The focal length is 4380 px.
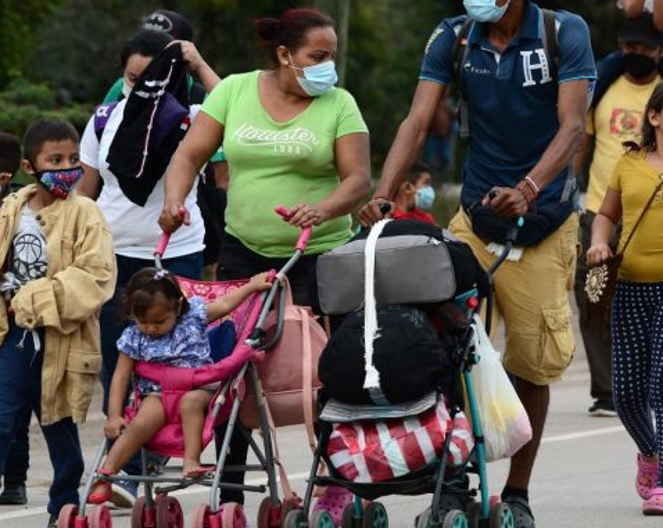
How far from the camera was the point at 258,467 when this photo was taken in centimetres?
1649

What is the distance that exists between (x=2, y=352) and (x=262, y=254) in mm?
1142

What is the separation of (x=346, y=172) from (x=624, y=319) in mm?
2044

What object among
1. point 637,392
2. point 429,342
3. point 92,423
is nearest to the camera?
point 429,342

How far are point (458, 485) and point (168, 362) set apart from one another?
1.21 m

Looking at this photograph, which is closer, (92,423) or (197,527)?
(197,527)

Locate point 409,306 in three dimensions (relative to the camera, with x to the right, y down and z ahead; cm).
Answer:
(28, 15, 1569)

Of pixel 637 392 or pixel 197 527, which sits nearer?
pixel 197 527

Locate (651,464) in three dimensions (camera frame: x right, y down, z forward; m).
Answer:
(1.37, 0.86, 18.84)

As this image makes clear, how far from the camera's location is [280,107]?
17405 mm

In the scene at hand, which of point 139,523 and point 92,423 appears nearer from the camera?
point 139,523

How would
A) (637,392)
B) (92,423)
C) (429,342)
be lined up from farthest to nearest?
(92,423) > (637,392) > (429,342)

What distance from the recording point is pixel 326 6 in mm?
35586

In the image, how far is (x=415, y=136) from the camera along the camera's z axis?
17.2 m

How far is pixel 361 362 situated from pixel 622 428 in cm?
1073

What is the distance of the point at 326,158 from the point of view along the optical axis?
1725cm

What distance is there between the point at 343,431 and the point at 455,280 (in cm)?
67

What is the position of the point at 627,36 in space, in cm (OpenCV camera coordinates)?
(179, -137, 2642)

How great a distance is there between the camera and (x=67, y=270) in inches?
665

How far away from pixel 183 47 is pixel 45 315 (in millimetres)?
3227

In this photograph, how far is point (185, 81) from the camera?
1994 cm

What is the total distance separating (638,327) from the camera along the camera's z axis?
18.7m

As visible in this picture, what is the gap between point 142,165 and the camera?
19.4m
